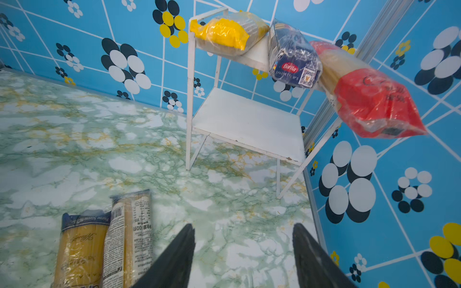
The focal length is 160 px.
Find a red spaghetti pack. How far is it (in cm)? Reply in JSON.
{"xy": [372, 102], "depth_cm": 15.9}
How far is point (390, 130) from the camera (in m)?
0.166
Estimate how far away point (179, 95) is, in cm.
62.4
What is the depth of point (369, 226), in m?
0.371
